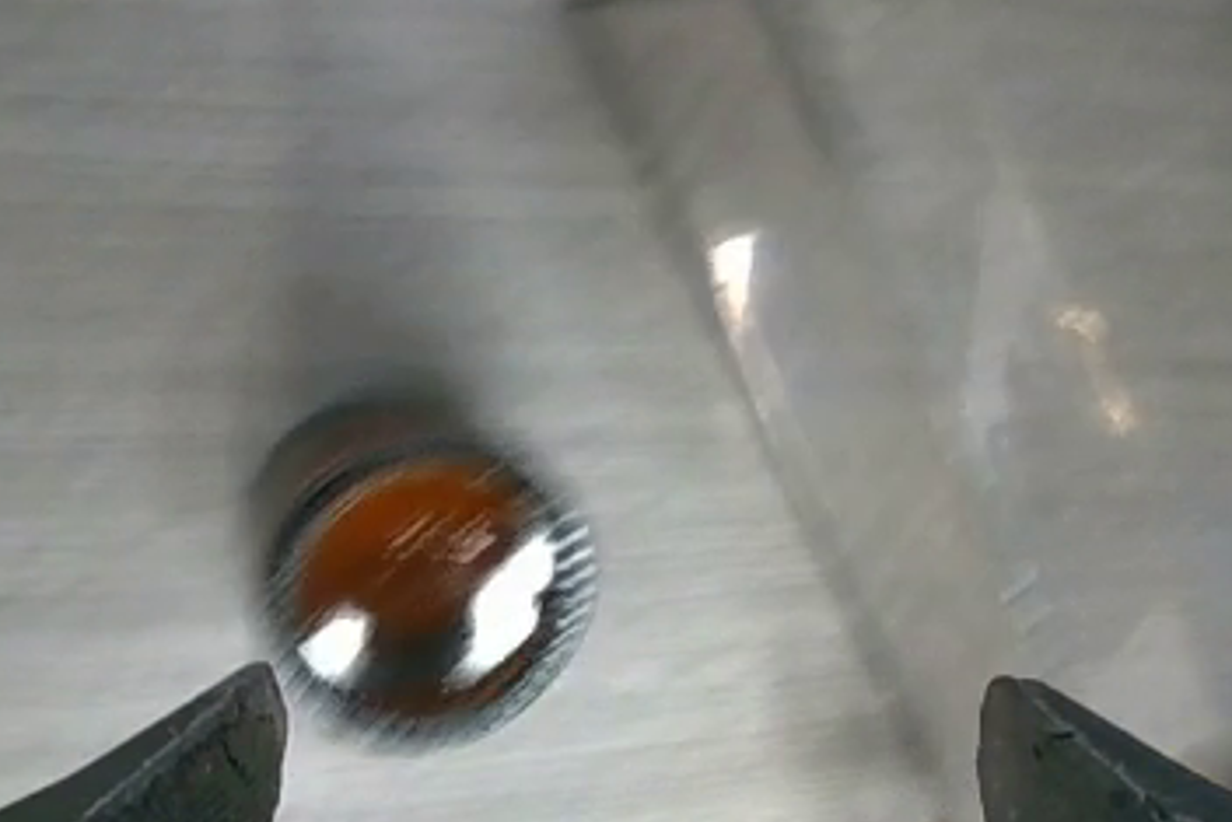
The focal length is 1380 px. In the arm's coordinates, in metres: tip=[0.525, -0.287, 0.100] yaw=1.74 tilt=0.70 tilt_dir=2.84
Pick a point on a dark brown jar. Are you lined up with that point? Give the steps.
Dark brown jar: at (428, 575)
Where the gripper would land, going straight down: (497, 550)
Gap right in the picture: about -0.011 m
Gap up in the picture: about -0.003 m
Picture right, in the arm's axes = (cos(yaw), sin(yaw)) = (cos(1.74), sin(1.74)) = (-0.168, 0.986)
Picture up, in the arm's axes = (-sin(yaw), cos(yaw)) = (-0.986, -0.168)
Move = gap right * picture right + gap up * picture up = -0.011 * (-0.168, 0.986) + (-0.003) * (-0.986, -0.168) = (0.005, -0.010) m
Goal = tip + move = (0.525, -0.287) + (0.005, -0.010) = (0.530, -0.297) m
Length of the move = sqrt(0.005^2 + (-0.010)^2) = 0.011 m
Lined up (within 0.02 m)? 0.011 < 0.02, so yes
